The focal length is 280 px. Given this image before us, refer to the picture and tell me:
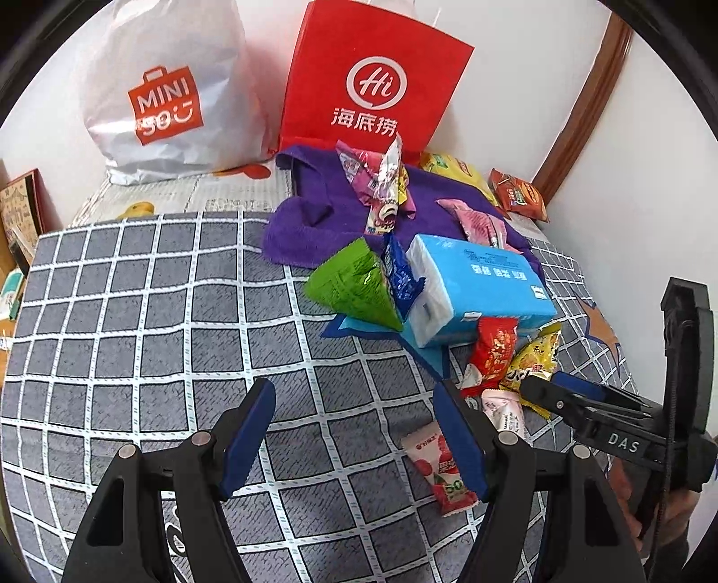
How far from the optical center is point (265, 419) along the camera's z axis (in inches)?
3.74

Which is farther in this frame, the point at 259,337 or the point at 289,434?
the point at 259,337

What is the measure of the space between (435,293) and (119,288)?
0.264 metres

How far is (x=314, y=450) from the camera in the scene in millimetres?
153

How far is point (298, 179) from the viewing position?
1.053ft

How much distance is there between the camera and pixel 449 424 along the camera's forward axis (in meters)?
0.092

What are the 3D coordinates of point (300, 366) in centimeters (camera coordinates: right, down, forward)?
(-3.7, 3.8, 18.5)

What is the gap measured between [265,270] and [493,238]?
0.888 feet

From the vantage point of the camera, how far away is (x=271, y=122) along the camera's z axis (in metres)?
0.339

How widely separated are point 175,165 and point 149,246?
0.155m

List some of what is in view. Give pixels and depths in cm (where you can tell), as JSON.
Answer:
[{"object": "grey checked bedspread", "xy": [135, 314], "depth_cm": 16.6}, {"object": "white bag", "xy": [166, 94]}, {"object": "red strawberry-print packet", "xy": [442, 471], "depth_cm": 15.1}, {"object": "purple towel", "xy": [314, 211], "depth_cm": 26.6}, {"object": "red paper bag", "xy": [373, 76], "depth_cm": 26.7}, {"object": "green packet", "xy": [355, 287], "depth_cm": 19.2}]

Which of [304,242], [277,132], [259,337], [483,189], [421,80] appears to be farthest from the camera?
[483,189]

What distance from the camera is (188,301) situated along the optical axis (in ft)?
0.610

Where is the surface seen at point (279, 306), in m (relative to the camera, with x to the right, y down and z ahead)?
(-0.058, -0.003, 0.210)

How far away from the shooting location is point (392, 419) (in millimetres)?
179

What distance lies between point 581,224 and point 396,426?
0.733m

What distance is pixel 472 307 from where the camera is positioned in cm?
19.3

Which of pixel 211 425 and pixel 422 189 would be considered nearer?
pixel 211 425
